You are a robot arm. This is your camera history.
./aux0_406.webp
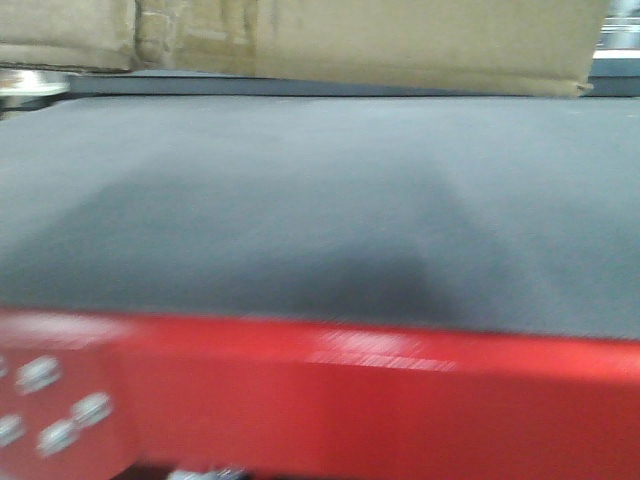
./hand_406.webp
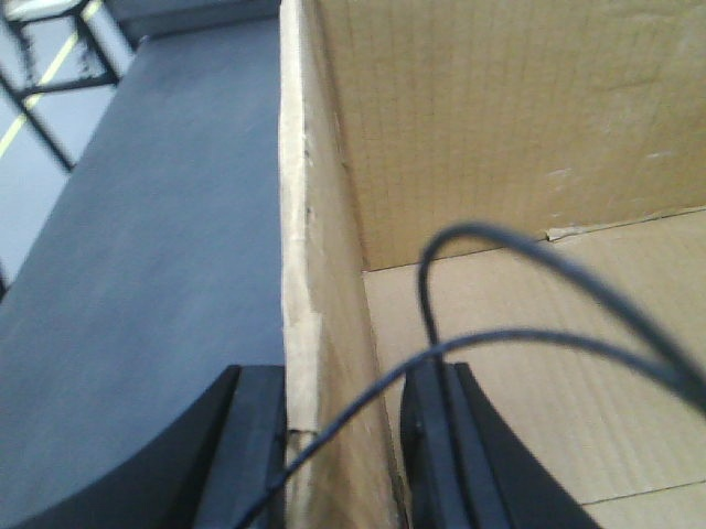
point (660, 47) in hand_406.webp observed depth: 25.6 cm
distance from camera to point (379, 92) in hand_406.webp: 25.9 cm
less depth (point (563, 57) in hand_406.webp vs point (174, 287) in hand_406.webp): Point (563, 57) in hand_406.webp
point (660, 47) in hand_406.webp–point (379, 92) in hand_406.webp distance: 13.2 cm
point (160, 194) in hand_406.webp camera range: 74.1 cm
